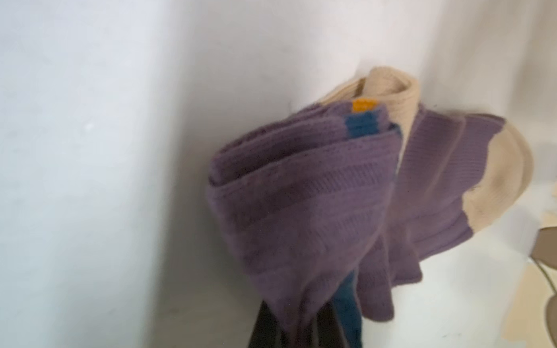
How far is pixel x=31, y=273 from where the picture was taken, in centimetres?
About 6.7 centimetres from the camera.
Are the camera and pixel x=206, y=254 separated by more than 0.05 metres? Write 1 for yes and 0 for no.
1
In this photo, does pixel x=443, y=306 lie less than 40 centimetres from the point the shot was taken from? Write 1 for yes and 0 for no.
1
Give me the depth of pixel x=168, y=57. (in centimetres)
Roughly 6.4 centimetres from the viewpoint.
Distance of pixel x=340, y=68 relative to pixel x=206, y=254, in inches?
Close to 3.0 inches.
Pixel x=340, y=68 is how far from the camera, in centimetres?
9.3 centimetres from the camera.
